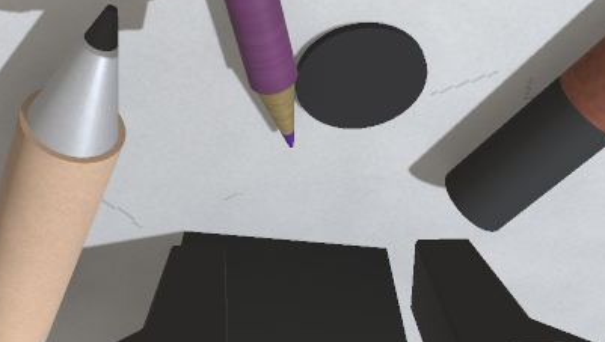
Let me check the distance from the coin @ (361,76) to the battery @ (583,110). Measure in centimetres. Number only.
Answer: 3.7
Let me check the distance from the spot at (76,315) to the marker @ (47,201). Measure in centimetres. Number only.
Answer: 6.2
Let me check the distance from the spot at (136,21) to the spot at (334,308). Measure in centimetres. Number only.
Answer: 7.1
